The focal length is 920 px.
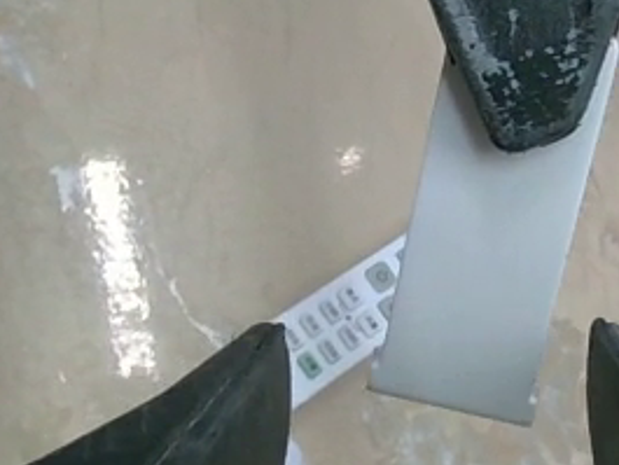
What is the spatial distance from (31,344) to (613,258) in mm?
289

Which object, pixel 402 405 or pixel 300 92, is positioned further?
pixel 300 92

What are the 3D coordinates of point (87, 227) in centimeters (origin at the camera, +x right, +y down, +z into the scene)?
(-9.0, -0.2, 39.6)

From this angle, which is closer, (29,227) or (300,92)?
(29,227)

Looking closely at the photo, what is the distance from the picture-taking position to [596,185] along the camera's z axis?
1.618 ft

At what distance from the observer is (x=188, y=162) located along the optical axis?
42.1 cm

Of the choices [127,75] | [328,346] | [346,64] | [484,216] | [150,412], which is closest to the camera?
[150,412]

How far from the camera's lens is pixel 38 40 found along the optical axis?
0.423m

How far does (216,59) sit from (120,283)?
4.80 inches

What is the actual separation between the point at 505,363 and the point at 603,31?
0.051m

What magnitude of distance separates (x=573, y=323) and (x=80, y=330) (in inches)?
9.20

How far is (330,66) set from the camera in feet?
1.533

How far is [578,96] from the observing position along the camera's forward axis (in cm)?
11.8

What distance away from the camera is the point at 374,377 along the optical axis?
5.59 inches

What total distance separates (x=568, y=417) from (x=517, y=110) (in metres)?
0.342

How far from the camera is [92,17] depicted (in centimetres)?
43.5

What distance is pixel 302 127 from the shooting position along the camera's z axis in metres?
0.448

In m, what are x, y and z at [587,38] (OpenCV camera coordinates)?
(0.036, -0.025, 0.116)

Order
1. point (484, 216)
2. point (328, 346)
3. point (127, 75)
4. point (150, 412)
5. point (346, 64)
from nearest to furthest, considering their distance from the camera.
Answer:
point (150, 412) → point (484, 216) → point (328, 346) → point (127, 75) → point (346, 64)

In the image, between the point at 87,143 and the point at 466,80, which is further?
the point at 87,143

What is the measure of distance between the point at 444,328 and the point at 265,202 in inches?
11.47

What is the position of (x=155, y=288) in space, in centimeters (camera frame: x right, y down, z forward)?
(-6.3, 2.3, 39.4)

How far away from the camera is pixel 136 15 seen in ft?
1.454
